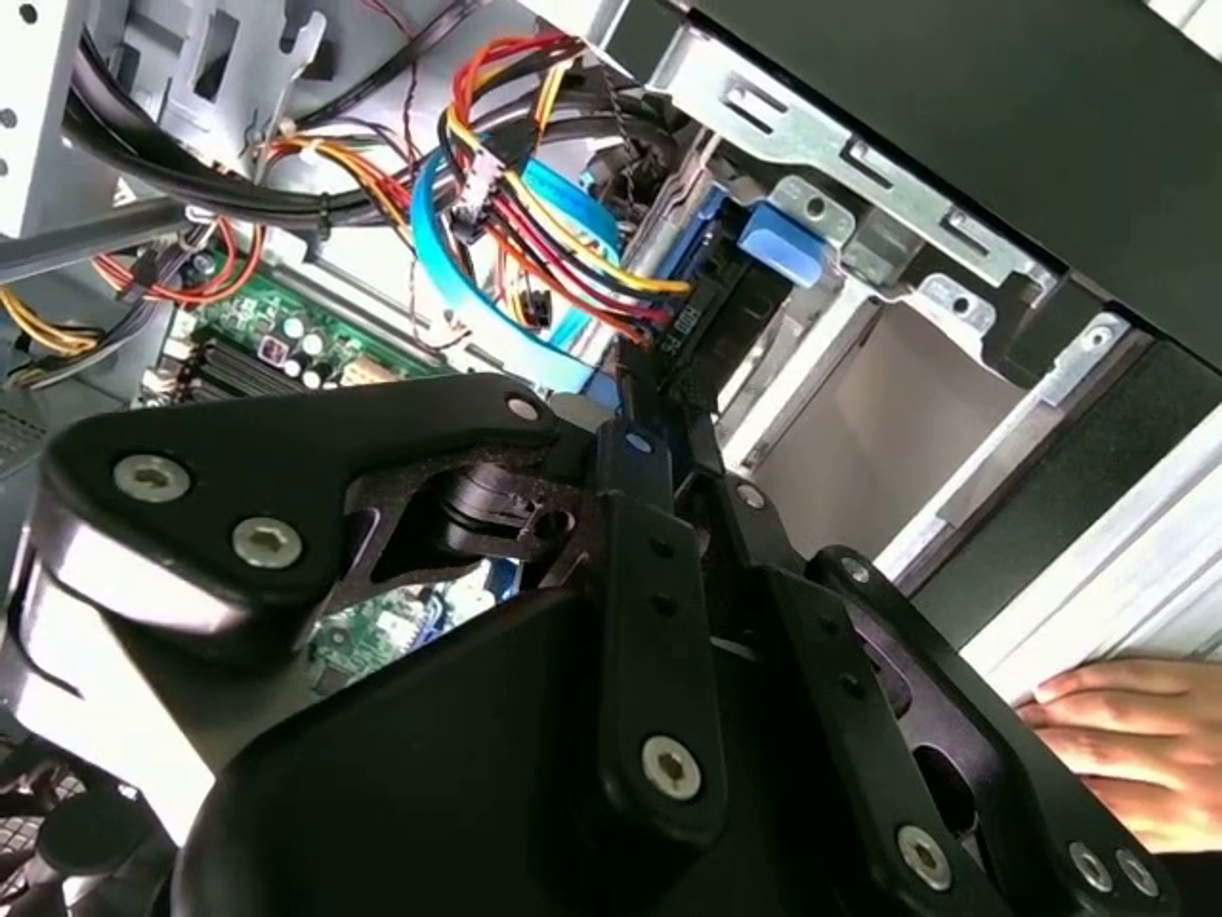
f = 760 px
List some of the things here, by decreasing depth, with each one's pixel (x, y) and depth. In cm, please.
- green circuit board: [346, 648], 38.4 cm
- green circuit board: [264, 318], 31.1 cm
- multicolored wire bundle: [228, 279], 29.8 cm
- multicolored wire bundle: [63, 341], 27.9 cm
- black cable: [445, 25], 26.6 cm
- metal drive bracket: [247, 107], 23.6 cm
- black cable: [100, 119], 18.9 cm
- multicolored wire bundle: [531, 235], 15.1 cm
- metal drive bracket: [967, 318], 15.1 cm
- metal drive bracket: [1041, 411], 14.9 cm
- metal drive bracket: [795, 197], 14.4 cm
- blue plastic latch: [770, 235], 14.3 cm
- metal drive bracket: [732, 96], 12.8 cm

